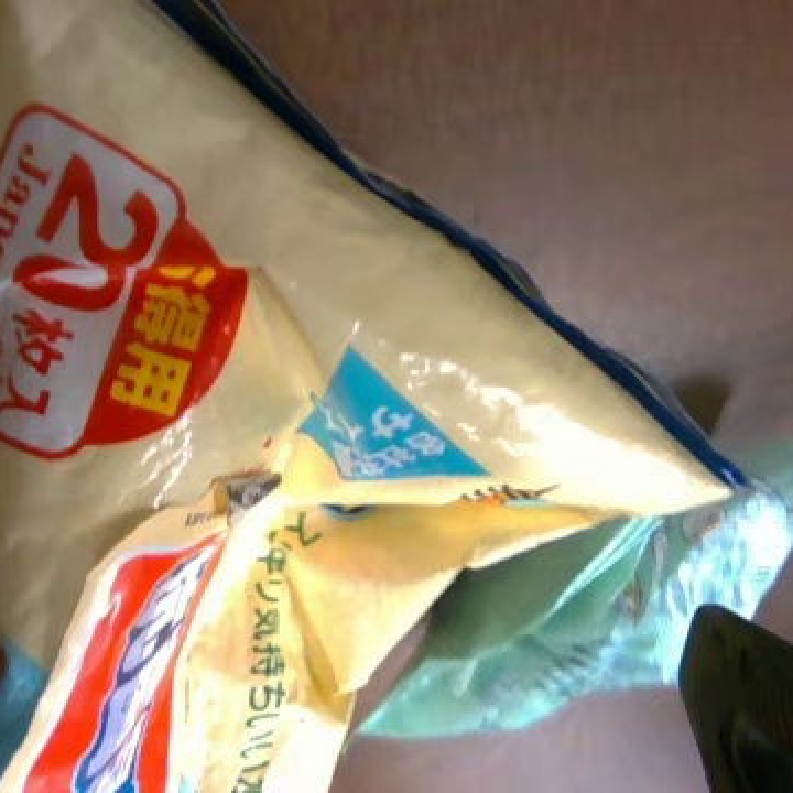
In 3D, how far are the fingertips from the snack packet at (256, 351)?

Distance is 4.1 centimetres.

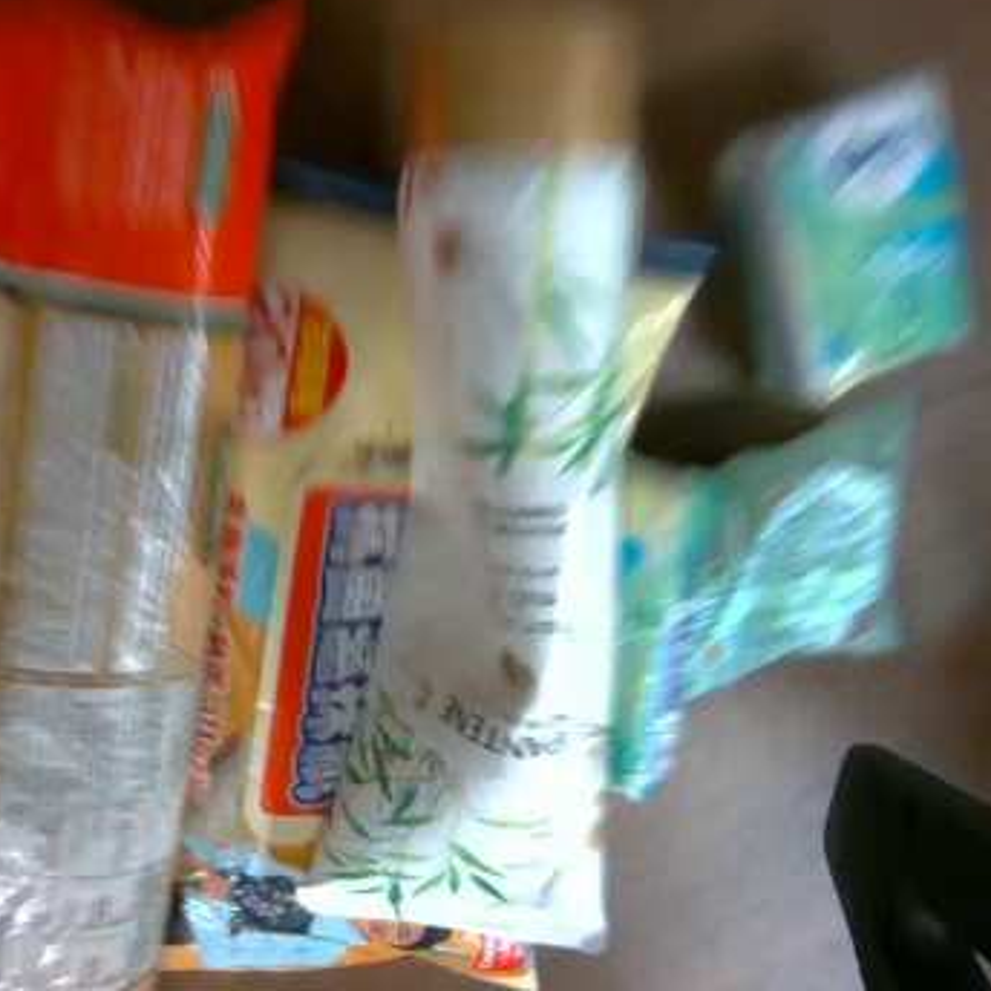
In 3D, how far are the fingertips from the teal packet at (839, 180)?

Distance is 21.1 centimetres.

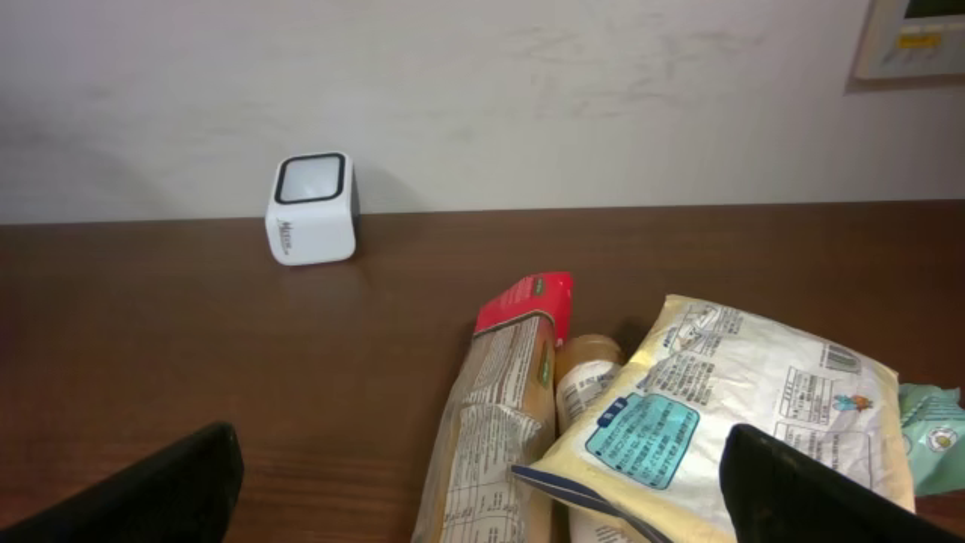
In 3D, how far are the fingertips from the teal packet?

Distance is 26.6 centimetres.

